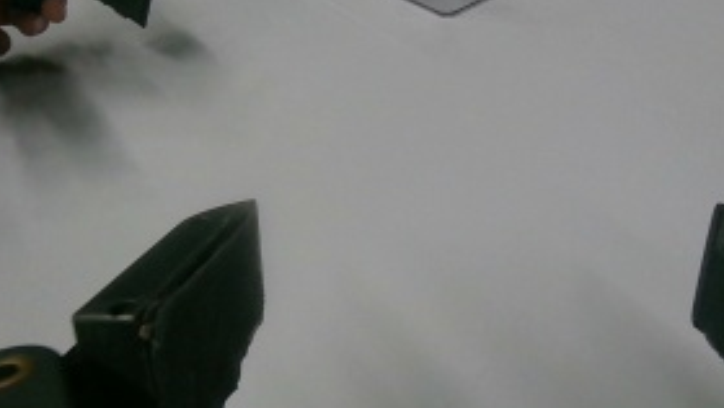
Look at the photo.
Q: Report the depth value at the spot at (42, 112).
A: 34.0 cm
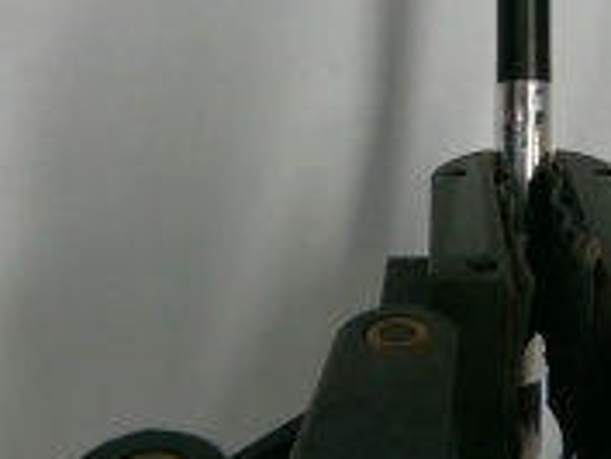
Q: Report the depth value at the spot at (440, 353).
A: 6.8 cm
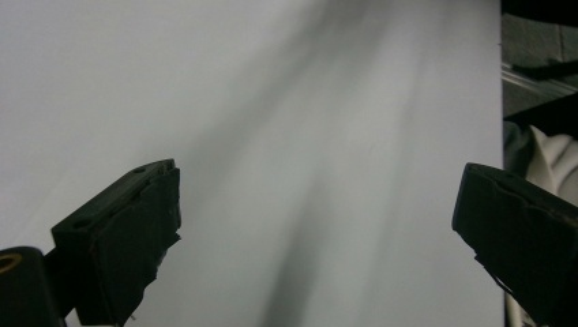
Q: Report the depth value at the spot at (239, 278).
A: 16.4 cm
